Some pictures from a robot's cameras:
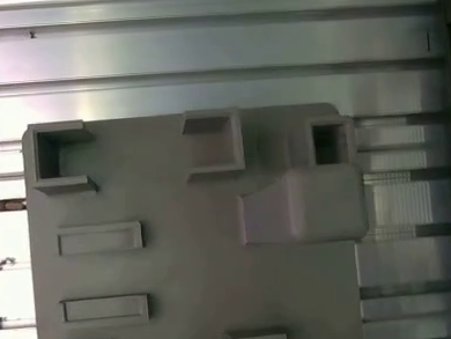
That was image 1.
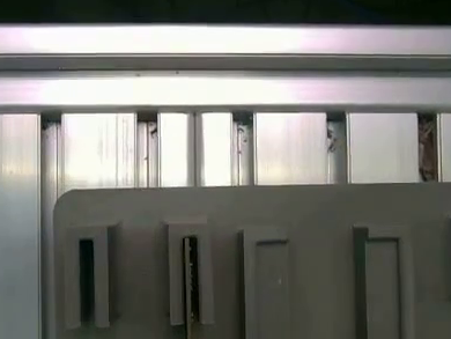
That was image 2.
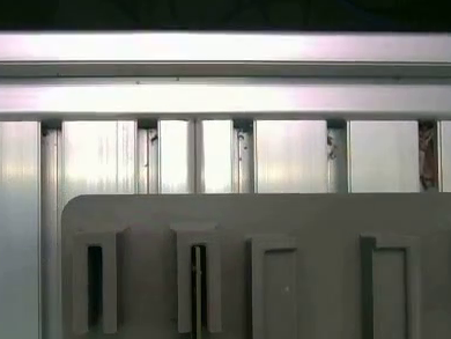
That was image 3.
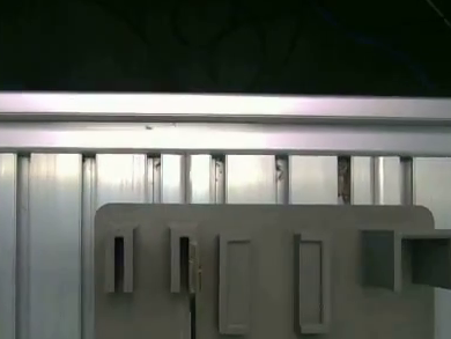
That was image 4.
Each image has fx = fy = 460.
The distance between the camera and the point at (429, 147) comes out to thirty-one centimetres.
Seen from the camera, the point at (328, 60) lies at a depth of one hundred twenty centimetres.
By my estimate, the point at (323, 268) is twenty-seven centimetres from the camera.
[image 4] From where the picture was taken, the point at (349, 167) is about thirty centimetres away.
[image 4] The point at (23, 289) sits twenty-six centimetres from the camera.
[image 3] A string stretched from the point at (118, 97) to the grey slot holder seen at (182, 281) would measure eight centimetres.
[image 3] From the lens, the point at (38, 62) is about nineteen centimetres away.
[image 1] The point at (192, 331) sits twenty-nine centimetres from the camera.
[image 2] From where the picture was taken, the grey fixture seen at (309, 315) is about eighteen centimetres away.
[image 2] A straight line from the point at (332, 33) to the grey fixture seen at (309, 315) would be twelve centimetres long.
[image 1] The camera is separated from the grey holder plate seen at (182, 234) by thirty centimetres.
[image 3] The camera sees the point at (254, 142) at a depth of twenty centimetres.
